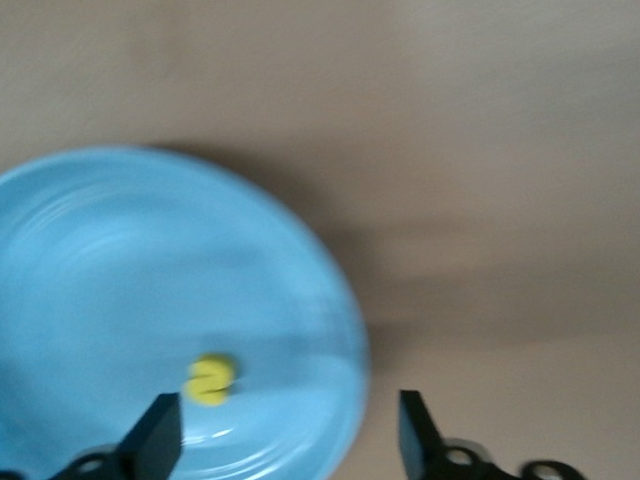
Input: What's the camera's distance to the spot at (432, 45)?
(1) 17.3 centimeters
(2) 5.2 centimeters
(3) 31.6 centimeters
(4) 9.5 centimeters
Output: (1)
Input: What's the camera's distance to the round bright blue plate at pixel (88, 270)?
(1) 11.7 centimeters
(2) 19.9 centimeters
Output: (2)
Input: What's the camera's distance to the spot at (380, 411)?
(1) 22.5 centimeters
(2) 32.0 centimeters
Output: (1)
Input: What's the camera's distance to the spot at (419, 67)?
(1) 8.7 centimeters
(2) 35.6 centimeters
(3) 4.3 centimeters
(4) 17.6 centimeters
Output: (4)
Input: What's the camera's distance to the spot at (190, 169)?
(1) 17.1 centimeters
(2) 30.7 centimeters
Output: (1)
Input: What's the camera's distance to the spot at (113, 91)?
(1) 18.2 centimeters
(2) 31.2 centimeters
Output: (1)
Input: I want to know how far the spot at (65, 351) is from the camera.
(1) 21.2 centimeters
(2) 34.7 centimeters
Output: (1)
